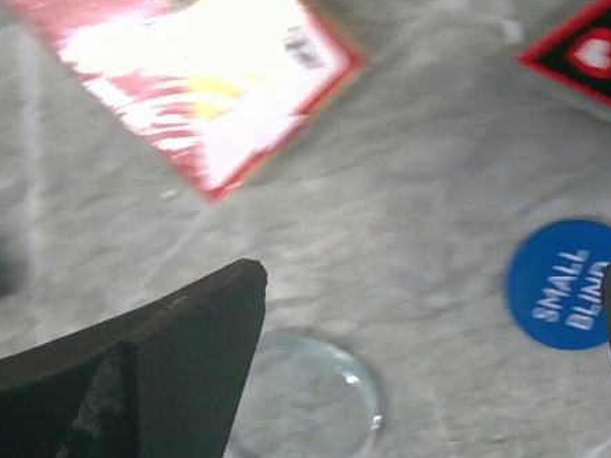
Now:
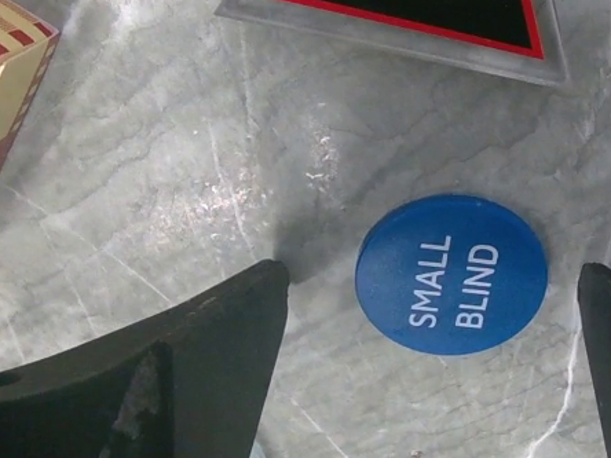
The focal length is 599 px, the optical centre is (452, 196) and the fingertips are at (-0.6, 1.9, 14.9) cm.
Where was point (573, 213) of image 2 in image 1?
out of view
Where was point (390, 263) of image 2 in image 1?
[532, 263]
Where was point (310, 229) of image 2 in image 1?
[483, 226]
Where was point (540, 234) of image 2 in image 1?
out of view
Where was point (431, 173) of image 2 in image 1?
[581, 204]
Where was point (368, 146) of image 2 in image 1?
[544, 175]
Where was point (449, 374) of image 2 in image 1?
[548, 369]
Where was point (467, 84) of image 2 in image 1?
out of view
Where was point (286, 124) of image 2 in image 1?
[496, 148]
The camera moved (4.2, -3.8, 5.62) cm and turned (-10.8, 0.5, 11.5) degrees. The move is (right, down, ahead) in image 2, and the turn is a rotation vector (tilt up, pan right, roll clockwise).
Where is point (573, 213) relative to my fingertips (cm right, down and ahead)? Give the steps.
In image 1: out of view, so can't triangulate
Estimated depth ≈ 14.7 cm
Right of the camera = (x − centre x) × depth ÷ focal length = (573 − 452) × 14.7 ÷ 599 = 3.0 cm
Down from the camera = (y − centre y) × depth ÷ focal length = (213 − 196) × 14.7 ÷ 599 = 0.4 cm
Offset = (right, down, depth) − fingertips = (3.0, 0.4, 14.7) − (-0.6, 1.9, 14.9) = (3.6, -1.5, -0.2) cm
Between the fingers? maybe
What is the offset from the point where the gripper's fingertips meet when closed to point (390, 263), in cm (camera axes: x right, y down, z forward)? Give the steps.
In image 1: (532, 263)
Lens distortion: small
Without the rotation = (532, 263) rotated by (10.8, -0.5, -11.5) degrees = (527, 134)
Disparity in x = 527 − 390 = 137 px
Pixels from centre = 527 − 452 = 75 px
Depth = (focal length × move right − pixels from centre × move ahead) ÷ disparity = (599 × 4.2 − 75 × 5.62) ÷ 137 = (2515.8 − 421.5) ÷ 137 = 2094.3 ÷ 137 = 15.3 cm
Right of the camera = (x − centre x) × depth ÷ focal length = (390 − 452) × 15.3 ÷ 599 = -1.6 cm
Down from the camera = (y − centre y) × depth ÷ focal length = (263 − 196) × 15.3 ÷ 599 = 1.7 cm
Offset = (right, down, depth) − fingertips = (-1.6, 1.7, 15.3) − (-0.6, 1.9, 14.9) = (-1.0, -0.2, 0.4) cm
Between the fingers? yes
